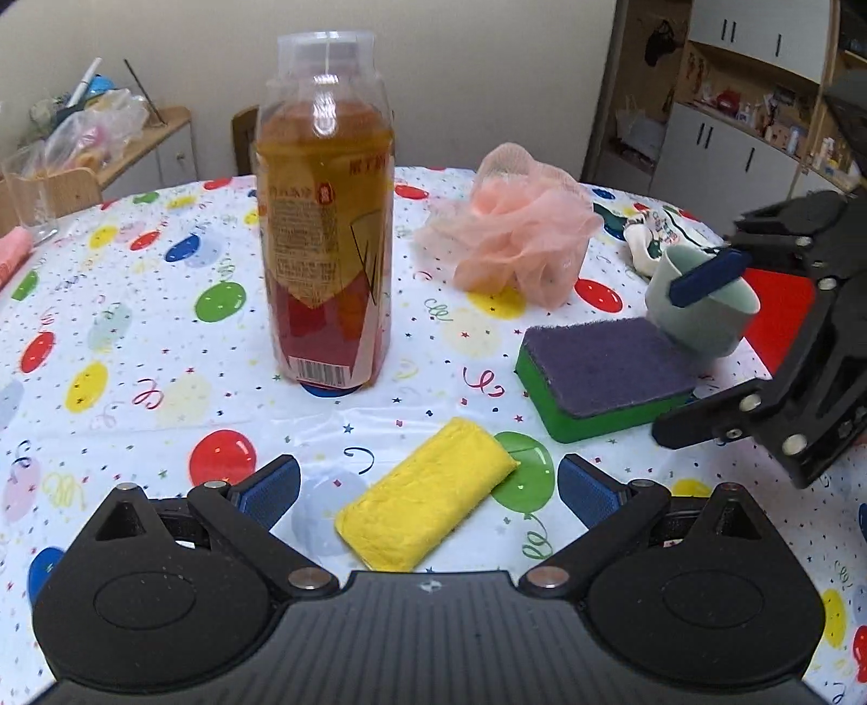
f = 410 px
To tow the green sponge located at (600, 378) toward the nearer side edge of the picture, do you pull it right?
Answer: Yes
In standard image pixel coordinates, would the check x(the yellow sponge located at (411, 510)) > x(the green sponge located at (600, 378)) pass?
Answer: No
